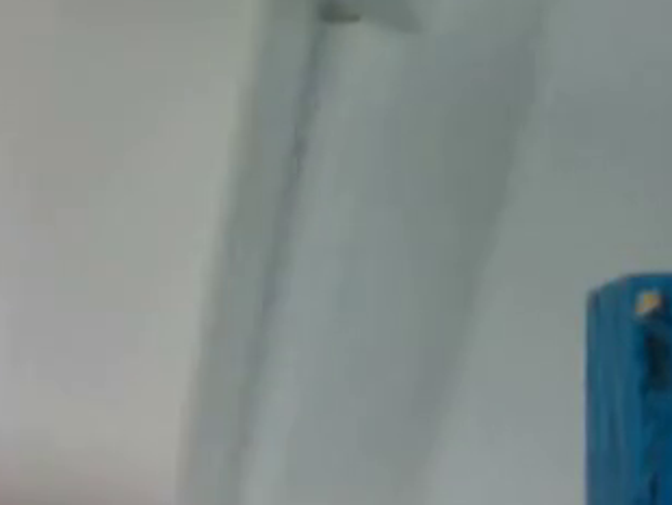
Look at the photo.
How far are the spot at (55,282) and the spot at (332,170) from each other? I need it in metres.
roughly 0.078 m

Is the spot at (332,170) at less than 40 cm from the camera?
yes

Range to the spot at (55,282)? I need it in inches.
roughly 13.7 in

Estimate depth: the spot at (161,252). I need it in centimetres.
roughly 34.6 cm

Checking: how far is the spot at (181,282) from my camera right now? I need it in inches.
roughly 13.5 in

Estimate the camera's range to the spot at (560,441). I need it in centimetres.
roughly 32.4 cm

